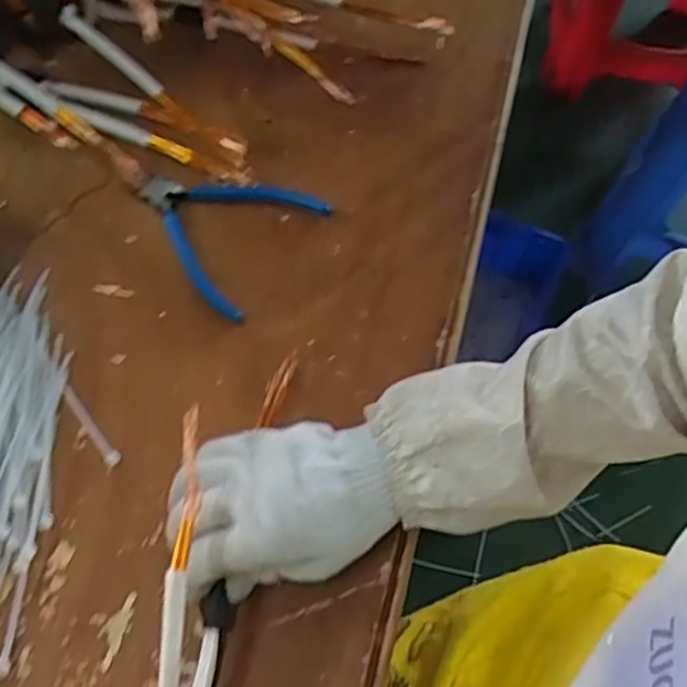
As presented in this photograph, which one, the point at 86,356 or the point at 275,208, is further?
the point at 275,208

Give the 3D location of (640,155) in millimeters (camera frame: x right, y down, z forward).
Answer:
(536, -340, 1318)

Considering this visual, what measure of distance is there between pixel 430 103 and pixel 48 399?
37.8 centimetres

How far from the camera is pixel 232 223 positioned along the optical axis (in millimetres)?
534

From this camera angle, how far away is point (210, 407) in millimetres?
470

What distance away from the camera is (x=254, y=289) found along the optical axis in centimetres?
50.9

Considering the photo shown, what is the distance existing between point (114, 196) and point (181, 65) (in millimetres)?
131

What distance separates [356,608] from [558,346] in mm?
189

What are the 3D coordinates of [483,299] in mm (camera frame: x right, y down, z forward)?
(254, -80, 1326)

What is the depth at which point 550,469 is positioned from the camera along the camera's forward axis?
44.0cm

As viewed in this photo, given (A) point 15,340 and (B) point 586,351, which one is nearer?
(B) point 586,351

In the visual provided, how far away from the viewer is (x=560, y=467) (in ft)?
1.447

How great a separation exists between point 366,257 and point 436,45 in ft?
0.669

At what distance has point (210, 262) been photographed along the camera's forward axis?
519mm

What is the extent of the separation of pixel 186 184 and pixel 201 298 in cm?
9.7

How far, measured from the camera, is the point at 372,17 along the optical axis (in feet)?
1.921

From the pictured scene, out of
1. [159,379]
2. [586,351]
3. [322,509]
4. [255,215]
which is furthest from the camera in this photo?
[255,215]

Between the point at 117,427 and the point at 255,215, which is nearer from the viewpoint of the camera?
the point at 117,427

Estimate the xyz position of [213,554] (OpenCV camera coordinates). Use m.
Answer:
(-0.066, 0.107, 0.371)

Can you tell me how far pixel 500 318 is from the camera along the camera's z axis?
132.5 centimetres

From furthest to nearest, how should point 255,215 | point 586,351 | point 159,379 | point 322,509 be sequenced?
point 255,215 > point 159,379 > point 586,351 > point 322,509

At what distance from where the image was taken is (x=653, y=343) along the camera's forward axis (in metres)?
0.397

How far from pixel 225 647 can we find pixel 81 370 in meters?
0.197
